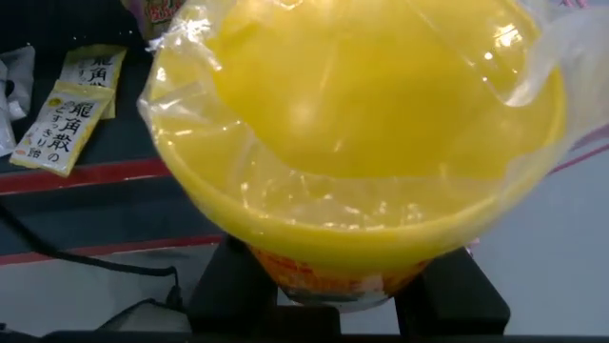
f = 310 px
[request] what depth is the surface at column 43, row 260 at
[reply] 0.976 metres.
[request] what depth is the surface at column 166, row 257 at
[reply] 1.015 metres.
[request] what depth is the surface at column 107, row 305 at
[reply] 0.973 metres.
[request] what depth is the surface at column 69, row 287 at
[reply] 0.990 metres.
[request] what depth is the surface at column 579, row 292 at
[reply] 0.942 metres.
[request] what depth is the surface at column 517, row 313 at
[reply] 0.929 metres.
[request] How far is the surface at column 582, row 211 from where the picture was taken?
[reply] 1.037 metres.
